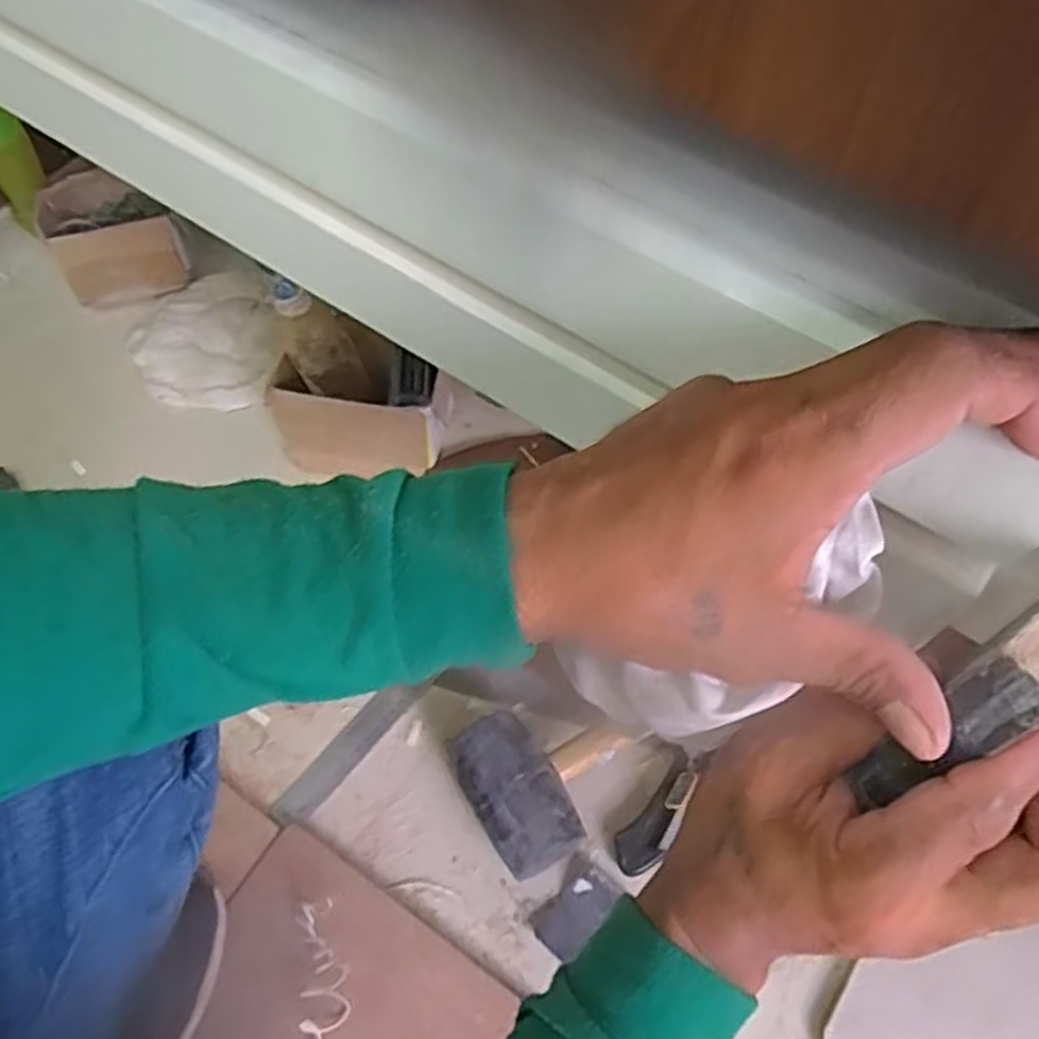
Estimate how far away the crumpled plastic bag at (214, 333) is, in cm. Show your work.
Opposite edges: (127, 342), (283, 342)
Physical size ≈ 16.3 cm
Size in pixels = 283 - 127 = 156 px
Focal length ≈ 840 px
Depth = focal length · physical size / size in pixels = 840 · 16.3 / 156 = 87.8 cm
